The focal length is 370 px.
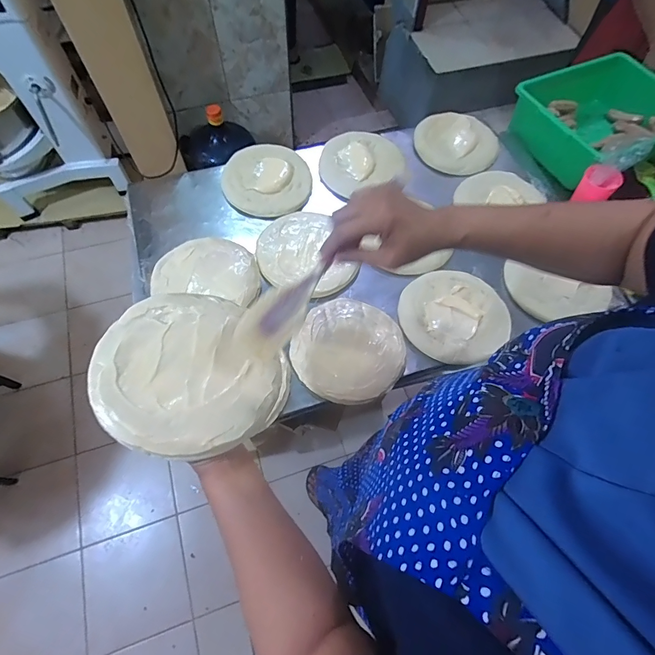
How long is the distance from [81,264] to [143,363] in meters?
1.633

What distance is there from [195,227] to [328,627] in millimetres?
728

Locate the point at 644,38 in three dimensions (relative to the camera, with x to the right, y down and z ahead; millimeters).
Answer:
(1050, -957, 1232)

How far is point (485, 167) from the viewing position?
901 mm

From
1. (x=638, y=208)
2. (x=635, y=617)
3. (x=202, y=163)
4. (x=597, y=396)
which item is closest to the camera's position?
(x=635, y=617)

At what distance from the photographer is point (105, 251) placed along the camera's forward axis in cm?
169.5

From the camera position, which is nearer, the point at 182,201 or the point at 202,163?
the point at 182,201

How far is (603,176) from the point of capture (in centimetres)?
85.3

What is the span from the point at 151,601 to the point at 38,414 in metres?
0.799

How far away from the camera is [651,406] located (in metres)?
0.184

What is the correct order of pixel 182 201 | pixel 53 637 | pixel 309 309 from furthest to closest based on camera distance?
pixel 53 637, pixel 182 201, pixel 309 309

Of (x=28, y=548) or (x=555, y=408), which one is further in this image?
(x=28, y=548)

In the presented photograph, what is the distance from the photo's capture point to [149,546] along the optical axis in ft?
4.065

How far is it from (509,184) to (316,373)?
0.659 metres

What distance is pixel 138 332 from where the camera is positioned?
40.8 centimetres

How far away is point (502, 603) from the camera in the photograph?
16.0 centimetres

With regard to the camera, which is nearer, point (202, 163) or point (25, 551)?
point (25, 551)

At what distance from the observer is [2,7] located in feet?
3.804

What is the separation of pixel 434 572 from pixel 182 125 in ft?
6.283

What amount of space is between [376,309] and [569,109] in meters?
0.873

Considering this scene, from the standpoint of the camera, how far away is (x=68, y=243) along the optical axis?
1751mm

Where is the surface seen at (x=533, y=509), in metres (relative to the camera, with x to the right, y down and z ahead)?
(0.098, 0.087, 0.177)

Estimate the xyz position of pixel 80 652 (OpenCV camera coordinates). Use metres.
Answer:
(-0.748, 0.987, 1.127)
